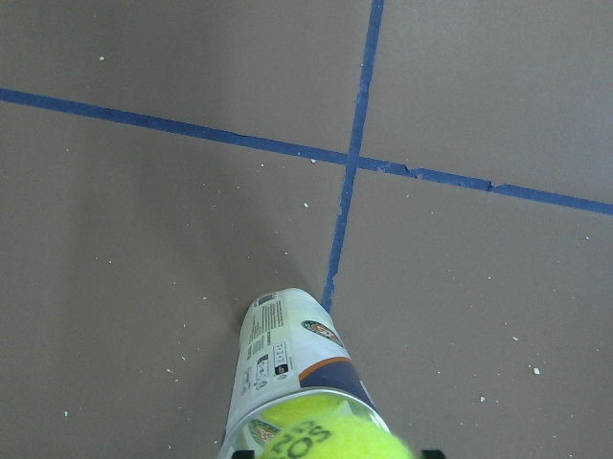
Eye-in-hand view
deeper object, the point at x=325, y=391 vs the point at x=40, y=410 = point at x=40, y=410
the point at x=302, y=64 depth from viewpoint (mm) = 369
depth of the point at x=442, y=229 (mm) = 394
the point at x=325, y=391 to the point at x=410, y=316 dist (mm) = 237
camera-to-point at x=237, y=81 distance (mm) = 366
